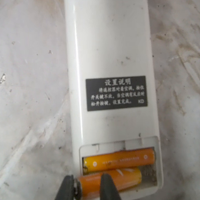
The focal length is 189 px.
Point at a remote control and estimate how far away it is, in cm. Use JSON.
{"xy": [107, 42], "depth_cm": 11.4}
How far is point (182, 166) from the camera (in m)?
0.132
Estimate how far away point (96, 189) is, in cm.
9.7
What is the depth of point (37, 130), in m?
0.116
